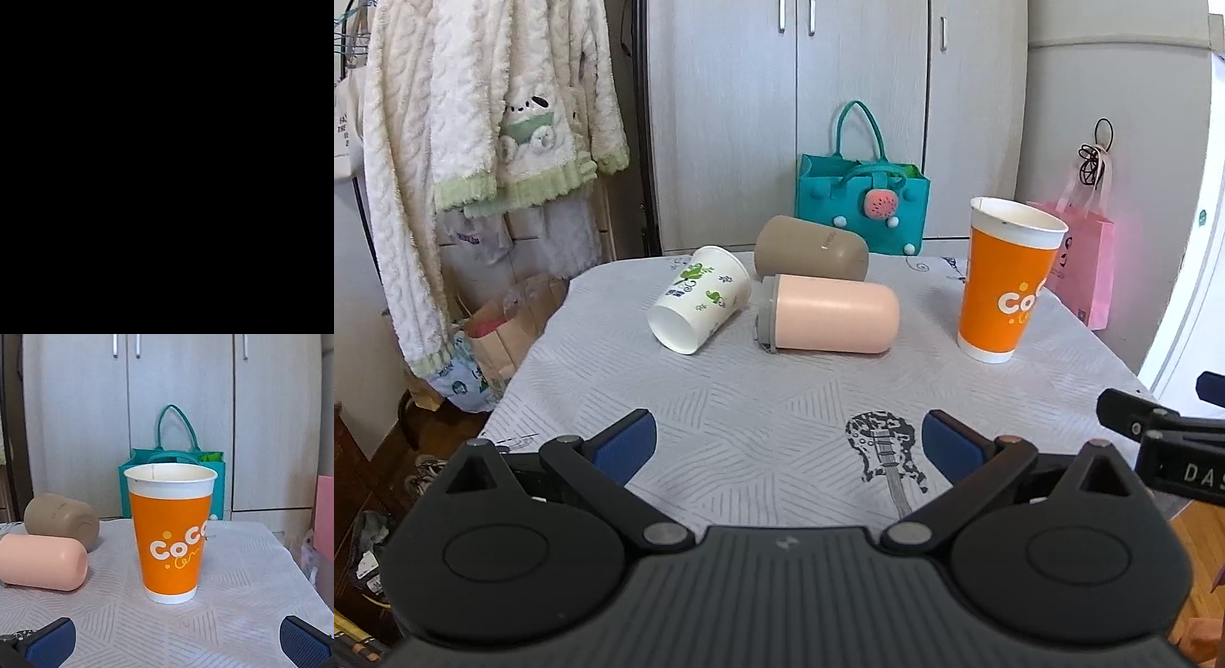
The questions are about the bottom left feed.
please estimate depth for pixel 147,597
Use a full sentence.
The estimated depth of pixel 147,597 from the camera is 33.0 centimeters.
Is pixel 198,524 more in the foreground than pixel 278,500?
Yes.
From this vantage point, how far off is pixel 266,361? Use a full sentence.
Looking through the camera, pixel 266,361 is about 99.5 centimeters away.
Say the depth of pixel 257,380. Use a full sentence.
Measured from the camera, pixel 257,380 is 101.4 centimeters away.
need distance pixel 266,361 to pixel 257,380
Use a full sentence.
The estimated distance from pixel 257,380 to pixel 266,361 is 8.2 centimeters.
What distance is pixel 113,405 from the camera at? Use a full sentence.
Pixel 113,405 is at a depth of 99.4 centimeters.
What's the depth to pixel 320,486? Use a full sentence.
Pixel 320,486 has a depth from the camera of 93.7 centimeters.
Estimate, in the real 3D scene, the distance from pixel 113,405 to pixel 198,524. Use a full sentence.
Between pixel 113,405 and pixel 198,524, the distance is 79.7 centimeters.
